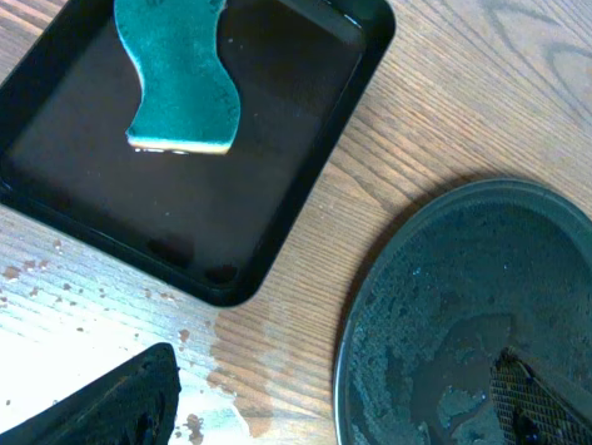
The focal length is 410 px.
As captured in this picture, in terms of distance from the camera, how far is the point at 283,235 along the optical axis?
0.295 metres

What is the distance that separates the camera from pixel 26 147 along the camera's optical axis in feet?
0.908

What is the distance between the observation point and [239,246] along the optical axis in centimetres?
31.2

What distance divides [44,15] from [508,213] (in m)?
0.412

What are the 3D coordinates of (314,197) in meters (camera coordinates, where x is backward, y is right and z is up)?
(-0.334, 0.016, 0.021)

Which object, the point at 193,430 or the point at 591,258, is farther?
the point at 591,258

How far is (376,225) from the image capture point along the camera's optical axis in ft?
1.144

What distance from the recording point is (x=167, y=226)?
11.75 inches

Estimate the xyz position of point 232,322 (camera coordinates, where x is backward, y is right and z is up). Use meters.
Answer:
(-0.311, -0.047, -0.075)

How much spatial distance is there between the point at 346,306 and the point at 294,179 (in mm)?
113

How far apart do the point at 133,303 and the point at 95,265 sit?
0.118 ft

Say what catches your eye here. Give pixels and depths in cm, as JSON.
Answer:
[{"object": "green sponge", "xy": [177, 83], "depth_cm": 27.9}, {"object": "round tray", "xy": [497, 285], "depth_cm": 37.7}]

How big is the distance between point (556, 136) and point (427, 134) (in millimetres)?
168

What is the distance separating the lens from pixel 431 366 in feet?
1.156

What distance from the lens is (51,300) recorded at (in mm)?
279

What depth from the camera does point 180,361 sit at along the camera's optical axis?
299 millimetres

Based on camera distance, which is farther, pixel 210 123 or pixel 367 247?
pixel 367 247

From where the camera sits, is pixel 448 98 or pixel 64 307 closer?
pixel 64 307
